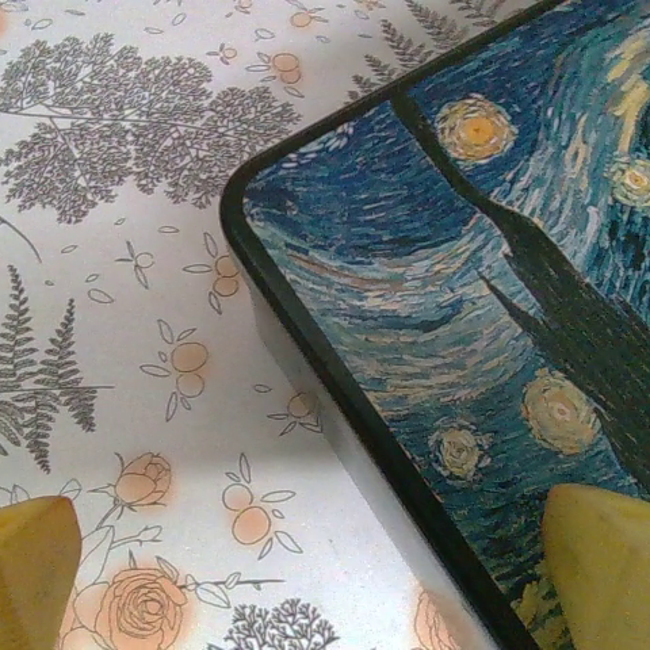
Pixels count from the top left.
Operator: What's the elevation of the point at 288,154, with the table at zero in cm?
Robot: 8.4 centimeters
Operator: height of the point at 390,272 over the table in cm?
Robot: 8.3 centimeters
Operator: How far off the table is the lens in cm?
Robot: 18.5 centimeters
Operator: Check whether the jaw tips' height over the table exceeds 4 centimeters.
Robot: yep
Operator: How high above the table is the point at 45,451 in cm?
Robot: 0.0 centimeters
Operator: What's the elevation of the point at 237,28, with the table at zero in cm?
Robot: 0.0 centimeters
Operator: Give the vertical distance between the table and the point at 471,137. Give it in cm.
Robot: 8.4 centimeters
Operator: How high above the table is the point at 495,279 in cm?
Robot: 8.3 centimeters
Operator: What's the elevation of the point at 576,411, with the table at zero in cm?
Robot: 8.3 centimeters
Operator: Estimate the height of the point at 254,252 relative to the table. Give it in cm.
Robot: 8.4 centimeters
